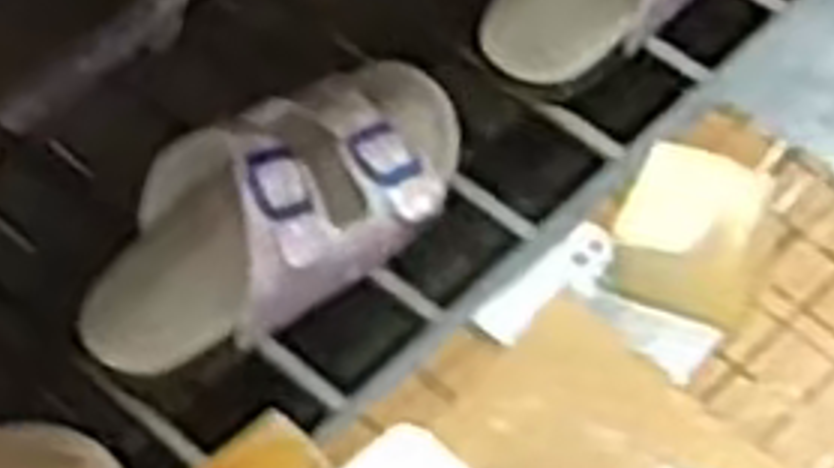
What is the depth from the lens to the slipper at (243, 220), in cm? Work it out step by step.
Edges: (75, 320), (457, 112)
Actual size across the view ≈ 19.8 cm
Apparent size = sqrt((457 - 75)^2 + (320 - 112)^2) = 435 px
Focal length ≈ 1850 px
Distance = focal length * actual size / apparent size = 1850 * 19.8 / 435 = 84.2 cm
